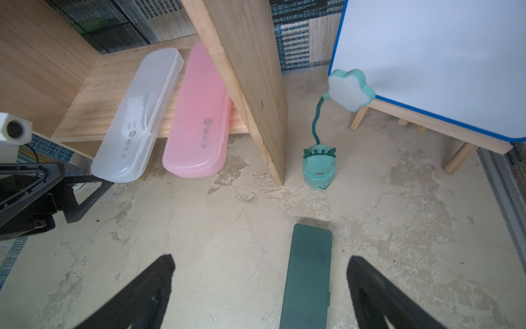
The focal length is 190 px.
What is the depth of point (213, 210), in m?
0.430
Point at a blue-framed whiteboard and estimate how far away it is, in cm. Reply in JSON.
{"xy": [439, 55], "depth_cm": 26.4}
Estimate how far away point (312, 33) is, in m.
0.482
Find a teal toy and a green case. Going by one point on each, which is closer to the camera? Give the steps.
Teal toy: pixel (349, 91), depth: about 18.8 cm
Green case: pixel (307, 295), depth: about 30.4 cm
Depths: 18.8 < 30.4
Closer to the camera: teal toy
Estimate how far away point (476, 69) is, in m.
0.248
